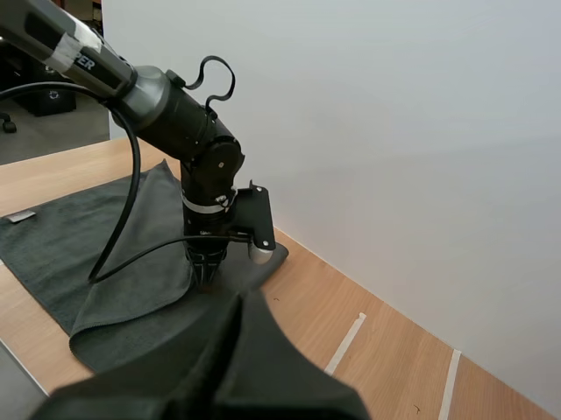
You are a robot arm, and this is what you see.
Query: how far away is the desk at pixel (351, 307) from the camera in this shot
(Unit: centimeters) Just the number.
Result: 59.0
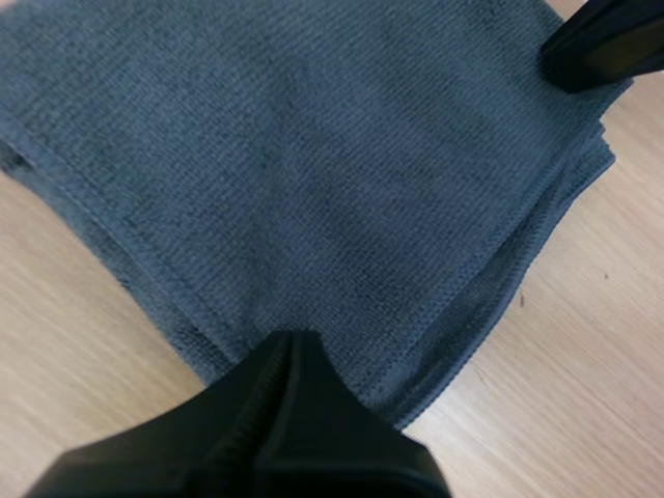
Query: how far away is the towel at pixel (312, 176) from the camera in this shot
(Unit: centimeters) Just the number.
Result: 13.1
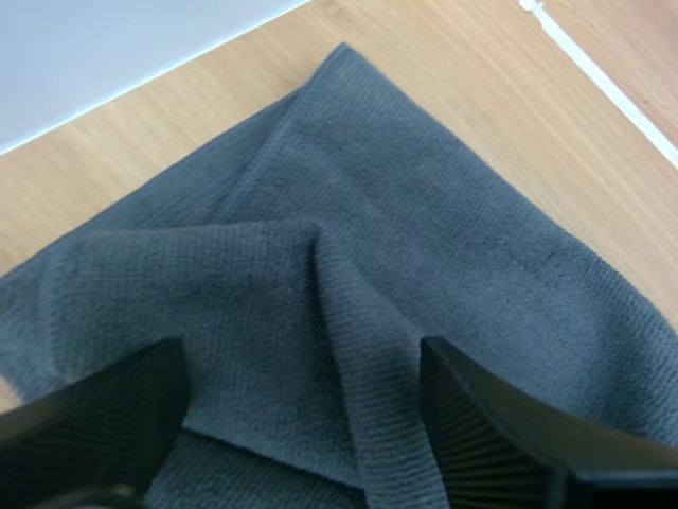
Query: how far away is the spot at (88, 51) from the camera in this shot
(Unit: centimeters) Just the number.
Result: 16.1
